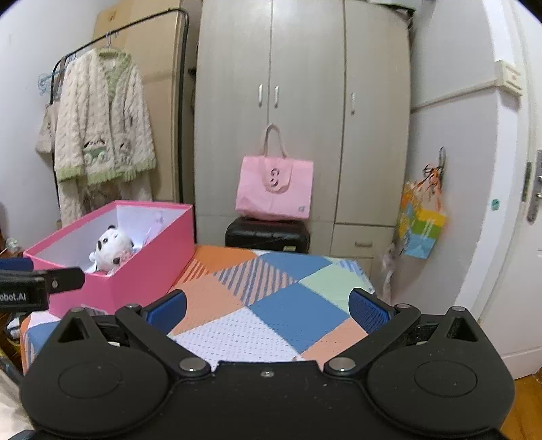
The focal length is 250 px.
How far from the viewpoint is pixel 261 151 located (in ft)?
3.696

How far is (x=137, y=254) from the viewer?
0.969 feet

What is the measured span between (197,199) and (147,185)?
0.346 m

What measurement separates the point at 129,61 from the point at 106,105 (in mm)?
283

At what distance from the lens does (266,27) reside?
2.936 ft

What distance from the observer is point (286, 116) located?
3.487ft

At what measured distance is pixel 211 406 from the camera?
43mm

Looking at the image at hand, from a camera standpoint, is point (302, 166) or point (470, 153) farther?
point (302, 166)

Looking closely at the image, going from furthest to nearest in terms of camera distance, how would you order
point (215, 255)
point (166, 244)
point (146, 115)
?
point (146, 115), point (215, 255), point (166, 244)

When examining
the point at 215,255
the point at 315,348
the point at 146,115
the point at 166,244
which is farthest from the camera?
the point at 146,115

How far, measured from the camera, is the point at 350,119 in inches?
41.18

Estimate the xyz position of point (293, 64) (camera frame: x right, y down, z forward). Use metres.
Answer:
(0.123, -0.781, 0.966)

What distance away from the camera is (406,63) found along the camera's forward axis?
89.9cm

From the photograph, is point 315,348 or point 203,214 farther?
point 203,214

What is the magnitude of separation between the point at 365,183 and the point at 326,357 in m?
1.037

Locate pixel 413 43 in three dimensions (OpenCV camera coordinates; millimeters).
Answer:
(781, -1026, 881)

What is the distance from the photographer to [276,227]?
108.3 centimetres

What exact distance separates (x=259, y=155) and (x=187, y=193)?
0.538 metres

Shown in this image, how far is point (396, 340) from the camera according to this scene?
0.222 ft

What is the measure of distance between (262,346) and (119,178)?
3.589 ft

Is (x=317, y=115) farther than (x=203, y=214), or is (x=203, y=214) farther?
(x=203, y=214)

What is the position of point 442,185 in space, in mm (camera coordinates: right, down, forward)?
(664, -188, 776)

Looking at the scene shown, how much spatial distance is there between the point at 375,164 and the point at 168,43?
128.8 cm
